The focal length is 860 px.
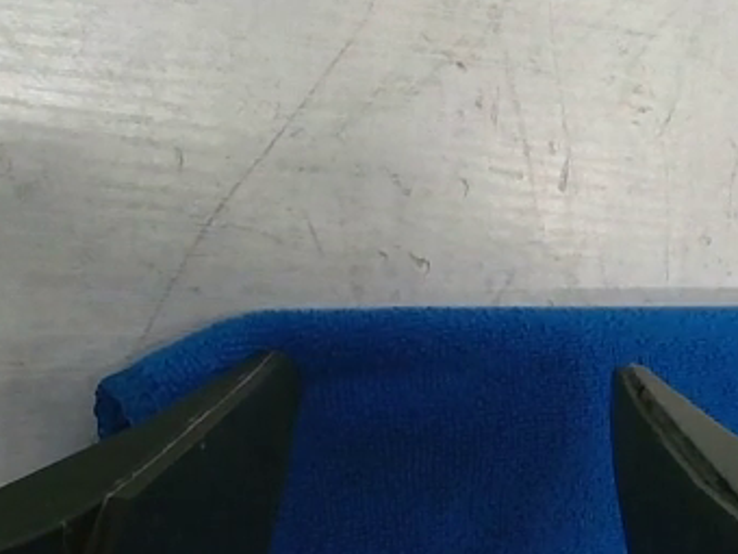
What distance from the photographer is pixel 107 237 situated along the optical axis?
0.15 metres

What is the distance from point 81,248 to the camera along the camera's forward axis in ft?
0.48

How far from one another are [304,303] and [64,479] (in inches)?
2.75

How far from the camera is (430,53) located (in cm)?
16.6

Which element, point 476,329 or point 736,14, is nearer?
point 476,329

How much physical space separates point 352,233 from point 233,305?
2.6 centimetres

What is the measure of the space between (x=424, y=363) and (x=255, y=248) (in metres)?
0.04

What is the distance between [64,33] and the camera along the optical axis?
0.14 meters

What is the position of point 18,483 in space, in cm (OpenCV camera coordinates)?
(-3.7, 2.2, 9.5)

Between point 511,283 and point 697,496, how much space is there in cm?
9.2

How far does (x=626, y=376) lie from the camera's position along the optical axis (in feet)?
0.44

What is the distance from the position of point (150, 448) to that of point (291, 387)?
51 millimetres

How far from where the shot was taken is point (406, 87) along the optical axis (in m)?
0.17

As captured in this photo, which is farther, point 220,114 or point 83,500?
point 220,114

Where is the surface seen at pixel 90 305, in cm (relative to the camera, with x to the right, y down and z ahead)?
(-4.5, 0.5, 14.6)

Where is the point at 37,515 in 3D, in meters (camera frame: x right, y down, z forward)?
(-0.031, 0.022, 0.084)

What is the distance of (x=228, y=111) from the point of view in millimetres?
153

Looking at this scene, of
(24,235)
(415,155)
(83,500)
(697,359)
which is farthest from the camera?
(697,359)

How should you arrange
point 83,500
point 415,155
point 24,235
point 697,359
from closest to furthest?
point 83,500 < point 24,235 < point 415,155 < point 697,359

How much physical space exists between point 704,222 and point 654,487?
0.10 metres

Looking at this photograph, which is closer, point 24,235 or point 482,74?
point 24,235

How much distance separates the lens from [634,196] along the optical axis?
0.615 feet

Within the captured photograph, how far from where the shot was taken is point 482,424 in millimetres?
169
